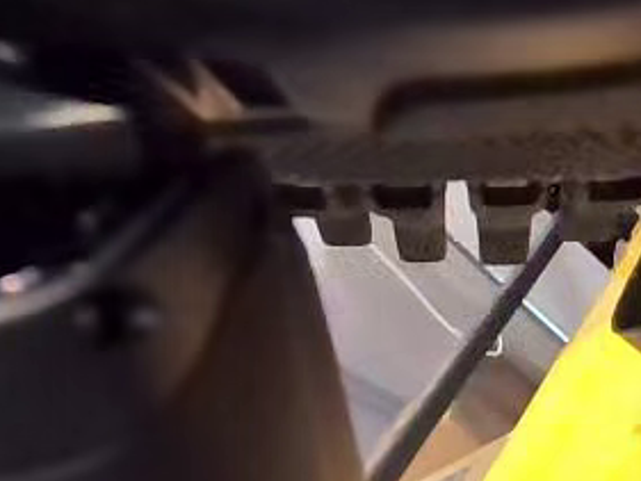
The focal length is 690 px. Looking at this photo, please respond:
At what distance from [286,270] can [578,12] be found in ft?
0.106

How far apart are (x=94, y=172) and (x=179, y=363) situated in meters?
0.017

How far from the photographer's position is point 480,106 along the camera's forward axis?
0.192 feet

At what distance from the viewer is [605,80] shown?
0.055 meters

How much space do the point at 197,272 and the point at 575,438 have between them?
0.247m

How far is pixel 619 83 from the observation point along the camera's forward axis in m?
0.055

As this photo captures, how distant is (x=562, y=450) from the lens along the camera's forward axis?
0.262 metres

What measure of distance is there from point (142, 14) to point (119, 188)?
1.3 centimetres

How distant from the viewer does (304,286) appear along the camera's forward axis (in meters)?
0.068

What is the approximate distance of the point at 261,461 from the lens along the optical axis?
0.056 metres

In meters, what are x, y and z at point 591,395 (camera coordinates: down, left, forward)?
(0.066, -0.116, 0.278)

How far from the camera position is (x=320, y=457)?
0.062m

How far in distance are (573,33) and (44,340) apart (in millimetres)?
43

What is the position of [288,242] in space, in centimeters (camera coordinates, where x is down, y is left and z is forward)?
(0.0, 0.3, 6.7)

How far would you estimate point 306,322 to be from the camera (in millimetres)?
66

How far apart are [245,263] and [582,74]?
0.031 m

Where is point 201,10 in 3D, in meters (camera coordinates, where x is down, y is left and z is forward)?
(-0.016, 0.008, 0.053)

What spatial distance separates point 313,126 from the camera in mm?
63
